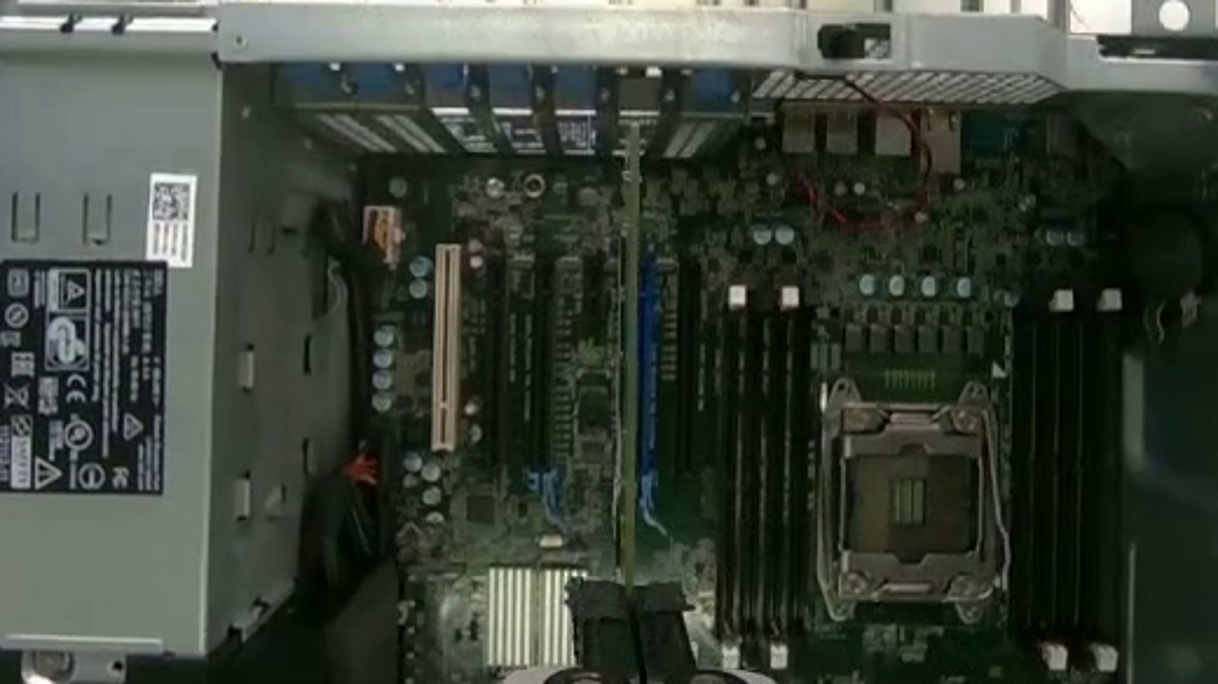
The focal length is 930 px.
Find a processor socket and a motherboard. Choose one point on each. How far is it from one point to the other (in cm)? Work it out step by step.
Processor socket: at (907, 504), depth ≈ 39.1 cm
Motherboard: at (788, 373), depth ≈ 39.4 cm
Offset in the image plane ≈ 7.5 cm
Depth offset = 39.4 − 39.1 = 0.3 cm
Distance = √(offset in the image plane² + depth offset²) = √(7.5² + 0.3²) = 7.5 cm
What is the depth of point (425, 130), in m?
0.333
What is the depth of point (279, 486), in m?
0.311
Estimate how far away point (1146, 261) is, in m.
0.376
